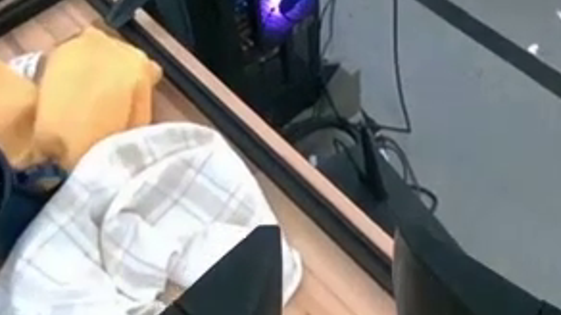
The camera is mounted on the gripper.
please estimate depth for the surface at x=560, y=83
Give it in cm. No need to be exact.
172
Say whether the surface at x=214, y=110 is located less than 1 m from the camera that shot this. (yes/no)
Yes.
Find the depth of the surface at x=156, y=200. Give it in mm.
577
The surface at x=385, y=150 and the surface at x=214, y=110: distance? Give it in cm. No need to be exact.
102
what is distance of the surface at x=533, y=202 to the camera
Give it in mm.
1537
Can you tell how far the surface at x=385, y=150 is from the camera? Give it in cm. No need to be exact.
162
